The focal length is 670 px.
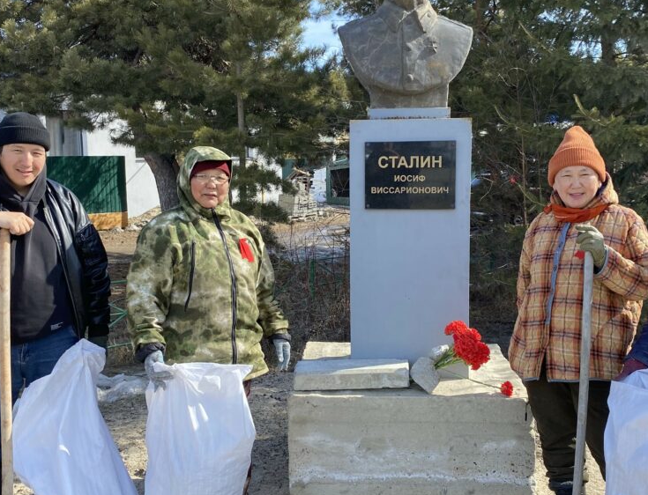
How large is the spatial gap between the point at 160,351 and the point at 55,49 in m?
7.78

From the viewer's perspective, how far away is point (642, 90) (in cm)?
493

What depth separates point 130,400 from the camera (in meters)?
5.04

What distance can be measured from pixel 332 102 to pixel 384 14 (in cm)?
407

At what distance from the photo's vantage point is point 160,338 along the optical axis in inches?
104

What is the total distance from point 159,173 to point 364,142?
7.34m

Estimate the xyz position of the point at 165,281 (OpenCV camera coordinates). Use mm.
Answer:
(-625, 134, 2682)

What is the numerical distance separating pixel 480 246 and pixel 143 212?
451 inches

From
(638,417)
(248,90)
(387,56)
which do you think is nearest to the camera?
(638,417)

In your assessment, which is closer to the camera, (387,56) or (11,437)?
(11,437)

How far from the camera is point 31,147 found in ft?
8.52

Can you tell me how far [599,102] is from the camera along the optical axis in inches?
216

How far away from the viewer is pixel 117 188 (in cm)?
1534

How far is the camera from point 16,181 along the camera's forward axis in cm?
261

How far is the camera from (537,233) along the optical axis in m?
2.73

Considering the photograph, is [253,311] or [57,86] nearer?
[253,311]

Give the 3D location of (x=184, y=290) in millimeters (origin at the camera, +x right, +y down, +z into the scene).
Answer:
(-554, 170, 2705)

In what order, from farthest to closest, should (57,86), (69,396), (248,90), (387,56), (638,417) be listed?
1. (57,86)
2. (248,90)
3. (387,56)
4. (69,396)
5. (638,417)

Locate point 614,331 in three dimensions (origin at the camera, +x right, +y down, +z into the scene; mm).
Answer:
(1149, 333, 2580)

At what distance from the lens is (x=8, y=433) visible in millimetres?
2487

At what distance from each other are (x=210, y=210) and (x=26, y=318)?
2.64 ft

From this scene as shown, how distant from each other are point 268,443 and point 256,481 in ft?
1.79

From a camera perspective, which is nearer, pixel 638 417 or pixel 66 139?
pixel 638 417
